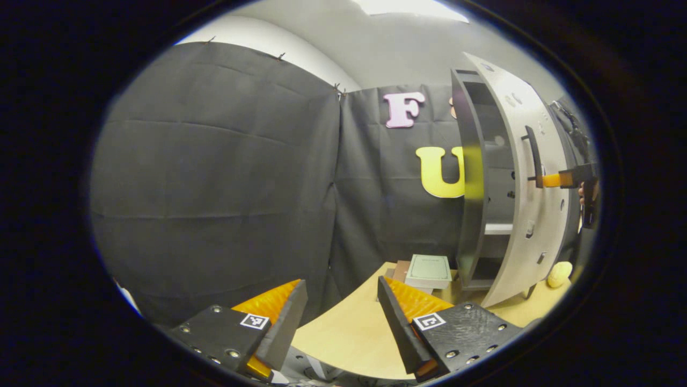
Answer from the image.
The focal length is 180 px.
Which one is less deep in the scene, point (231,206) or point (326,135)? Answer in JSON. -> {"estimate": "point (231,206)"}
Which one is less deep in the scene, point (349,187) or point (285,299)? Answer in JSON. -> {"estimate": "point (285,299)"}
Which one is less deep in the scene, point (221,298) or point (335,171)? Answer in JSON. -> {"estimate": "point (221,298)"}
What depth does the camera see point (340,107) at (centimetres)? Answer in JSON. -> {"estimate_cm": 121.5}
